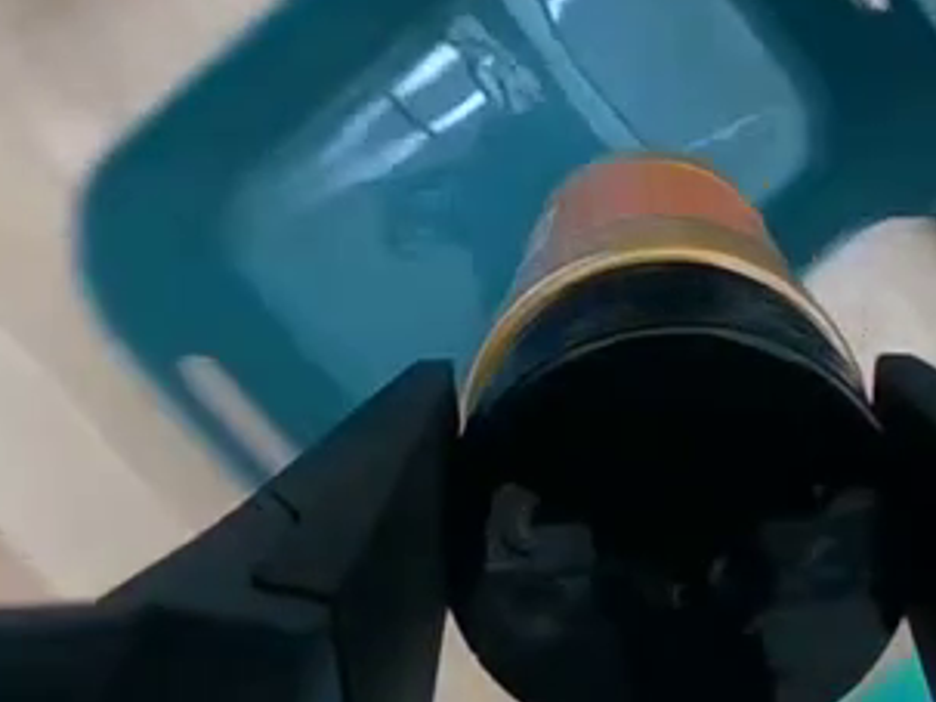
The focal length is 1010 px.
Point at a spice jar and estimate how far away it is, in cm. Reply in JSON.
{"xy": [653, 456], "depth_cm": 9.3}
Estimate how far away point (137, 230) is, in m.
0.256
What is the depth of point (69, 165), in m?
0.306
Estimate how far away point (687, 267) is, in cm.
10.6
